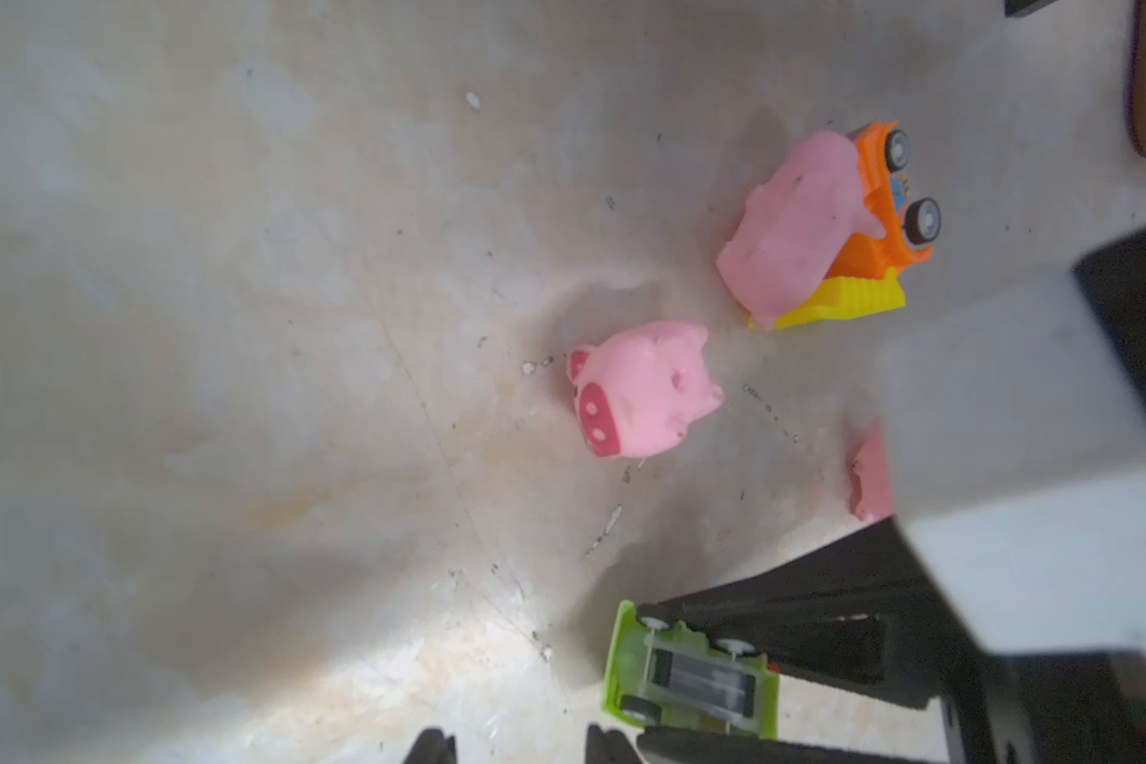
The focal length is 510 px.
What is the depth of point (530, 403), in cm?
14.1
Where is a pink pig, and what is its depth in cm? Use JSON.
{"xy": [644, 383], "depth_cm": 12.4}
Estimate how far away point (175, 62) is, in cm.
10.2
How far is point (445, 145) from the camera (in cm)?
12.5
